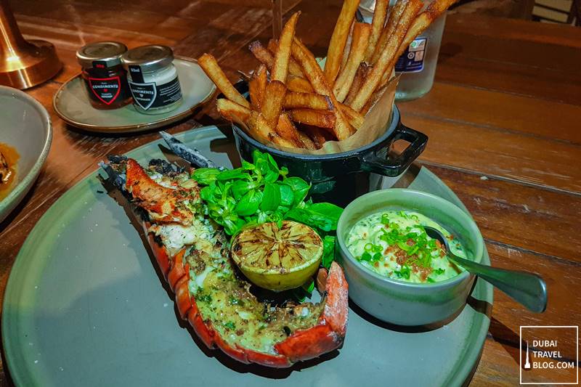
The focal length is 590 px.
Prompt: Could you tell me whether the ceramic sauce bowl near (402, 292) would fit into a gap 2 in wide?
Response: no

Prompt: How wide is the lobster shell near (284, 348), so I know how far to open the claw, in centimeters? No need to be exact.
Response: 7 cm

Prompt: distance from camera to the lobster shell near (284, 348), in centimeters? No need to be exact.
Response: 32 cm

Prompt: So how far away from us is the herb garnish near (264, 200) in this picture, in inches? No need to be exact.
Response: 15 in

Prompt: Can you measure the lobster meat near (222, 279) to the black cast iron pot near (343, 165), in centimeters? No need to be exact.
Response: 11 cm

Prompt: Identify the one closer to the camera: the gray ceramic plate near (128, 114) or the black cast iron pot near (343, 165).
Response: the black cast iron pot

